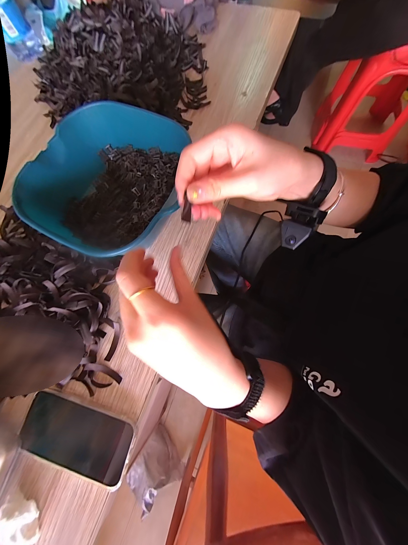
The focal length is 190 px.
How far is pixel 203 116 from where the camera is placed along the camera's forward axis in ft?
1.22

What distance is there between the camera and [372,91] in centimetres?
111.6

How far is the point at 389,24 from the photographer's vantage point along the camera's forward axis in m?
0.67

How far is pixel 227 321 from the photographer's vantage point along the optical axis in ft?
1.41

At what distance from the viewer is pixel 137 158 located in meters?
0.32

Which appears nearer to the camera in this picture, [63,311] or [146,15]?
[63,311]

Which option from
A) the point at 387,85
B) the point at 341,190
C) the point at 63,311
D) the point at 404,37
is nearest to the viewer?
the point at 341,190

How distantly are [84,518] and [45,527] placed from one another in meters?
0.06

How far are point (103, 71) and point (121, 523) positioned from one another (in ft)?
4.89

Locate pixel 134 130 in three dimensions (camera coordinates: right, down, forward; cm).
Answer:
(-10.9, -22.1, 29.8)

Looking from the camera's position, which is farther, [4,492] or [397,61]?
[397,61]

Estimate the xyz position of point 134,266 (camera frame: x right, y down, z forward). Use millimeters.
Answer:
(-50, -4, 136)

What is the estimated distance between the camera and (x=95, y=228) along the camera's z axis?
11.46 inches

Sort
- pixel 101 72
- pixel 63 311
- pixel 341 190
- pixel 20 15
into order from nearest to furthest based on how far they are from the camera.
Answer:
1. pixel 341 190
2. pixel 63 311
3. pixel 101 72
4. pixel 20 15

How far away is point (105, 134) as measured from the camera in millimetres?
312

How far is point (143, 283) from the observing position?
13.0 centimetres

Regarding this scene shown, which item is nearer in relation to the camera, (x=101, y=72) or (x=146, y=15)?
(x=101, y=72)

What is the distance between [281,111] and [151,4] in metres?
0.99

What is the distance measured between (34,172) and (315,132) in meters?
1.43

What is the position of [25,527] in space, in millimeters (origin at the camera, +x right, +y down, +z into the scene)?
(-201, 287, 216)

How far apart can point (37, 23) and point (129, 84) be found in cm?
38.3

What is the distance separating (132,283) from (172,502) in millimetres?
1264

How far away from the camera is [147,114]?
0.27m
